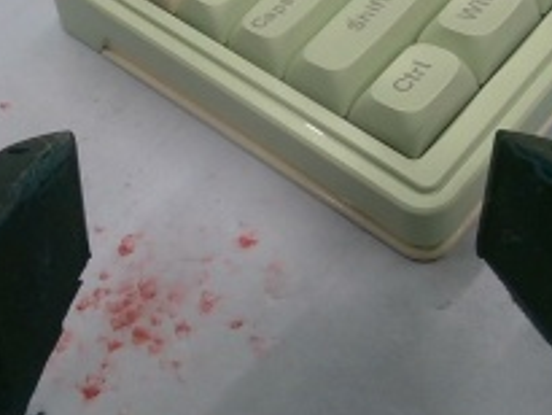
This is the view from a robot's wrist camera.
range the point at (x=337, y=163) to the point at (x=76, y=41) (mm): 117
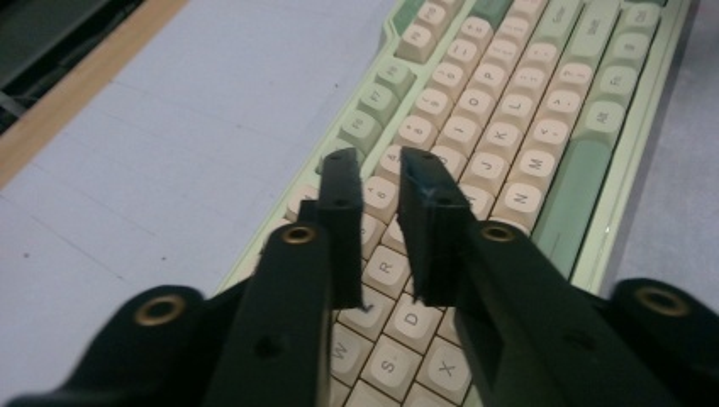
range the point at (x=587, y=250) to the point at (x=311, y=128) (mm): 169
